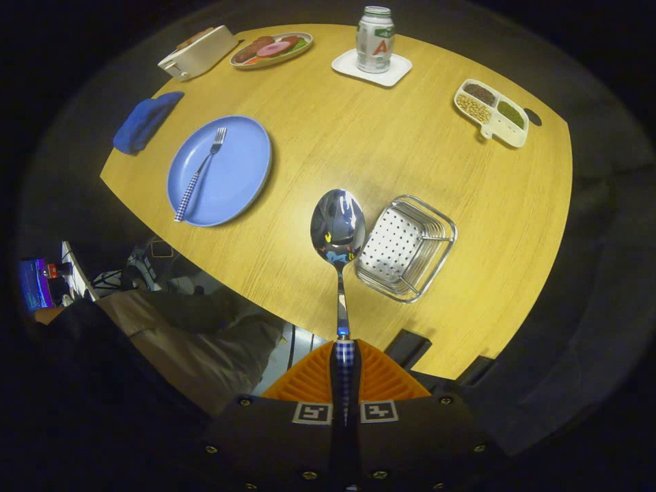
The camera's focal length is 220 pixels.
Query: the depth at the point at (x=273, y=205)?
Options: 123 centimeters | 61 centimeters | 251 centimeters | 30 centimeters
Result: 30 centimeters
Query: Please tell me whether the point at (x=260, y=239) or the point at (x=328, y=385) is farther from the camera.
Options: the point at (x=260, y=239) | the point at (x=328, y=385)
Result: the point at (x=260, y=239)
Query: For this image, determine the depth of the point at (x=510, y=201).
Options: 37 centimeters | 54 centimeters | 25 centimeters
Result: 25 centimeters
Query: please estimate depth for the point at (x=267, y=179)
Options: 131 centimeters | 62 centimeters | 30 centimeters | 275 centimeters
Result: 30 centimeters
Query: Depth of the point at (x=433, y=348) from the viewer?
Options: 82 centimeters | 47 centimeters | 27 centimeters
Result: 27 centimeters
